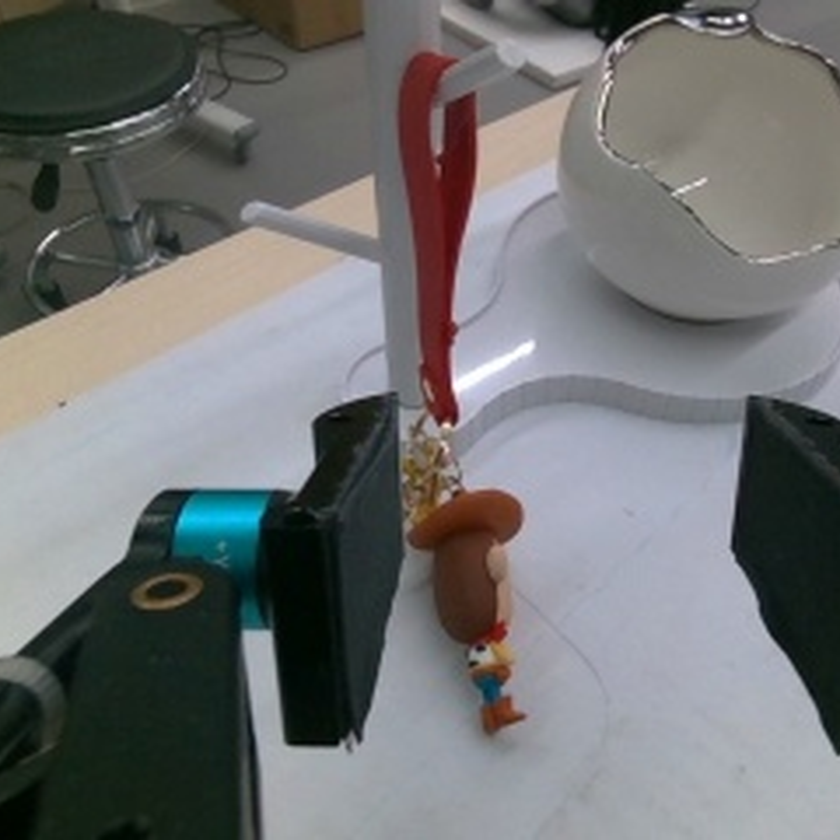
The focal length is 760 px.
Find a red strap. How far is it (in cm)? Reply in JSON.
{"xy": [439, 176], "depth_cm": 20.2}
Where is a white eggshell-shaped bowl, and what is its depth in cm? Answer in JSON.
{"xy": [726, 159], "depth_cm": 35.8}
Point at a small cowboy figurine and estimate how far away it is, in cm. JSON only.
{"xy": [474, 523], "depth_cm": 23.9}
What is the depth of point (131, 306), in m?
0.369
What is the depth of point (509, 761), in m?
0.223
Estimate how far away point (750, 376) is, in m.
0.319
